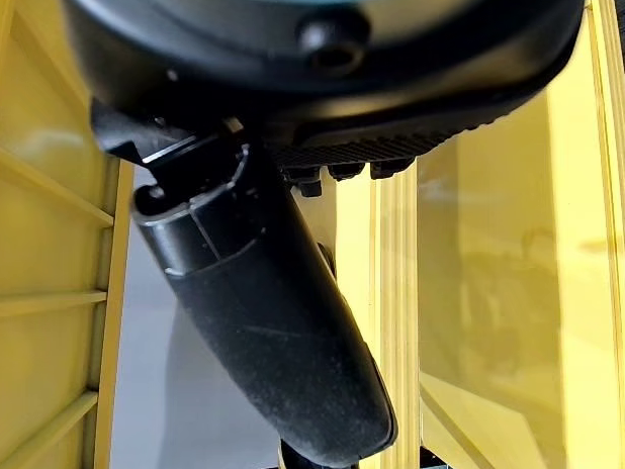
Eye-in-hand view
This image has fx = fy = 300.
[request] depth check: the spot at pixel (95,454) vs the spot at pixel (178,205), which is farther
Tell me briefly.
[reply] I'd go with the spot at pixel (95,454).
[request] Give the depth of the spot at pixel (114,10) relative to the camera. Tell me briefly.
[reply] Close to 1.8 in.
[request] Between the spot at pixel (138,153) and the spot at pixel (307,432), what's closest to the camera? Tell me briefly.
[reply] Closer: the spot at pixel (138,153)
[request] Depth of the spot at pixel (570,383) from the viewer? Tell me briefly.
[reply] 19.3 in, roughly.
